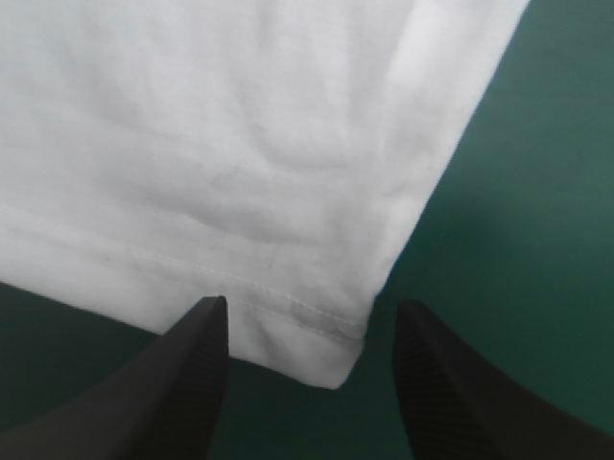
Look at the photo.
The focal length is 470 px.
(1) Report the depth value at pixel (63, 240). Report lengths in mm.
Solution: Its depth is about 132 millimetres.
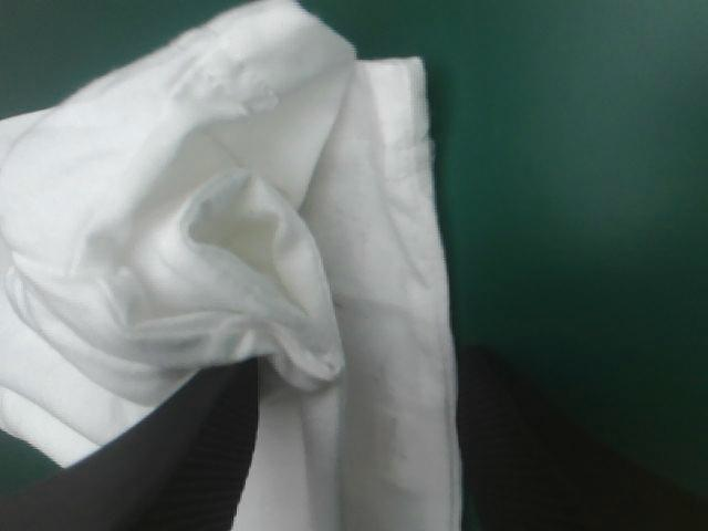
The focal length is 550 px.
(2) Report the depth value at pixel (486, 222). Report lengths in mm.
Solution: Its depth is about 112 millimetres.
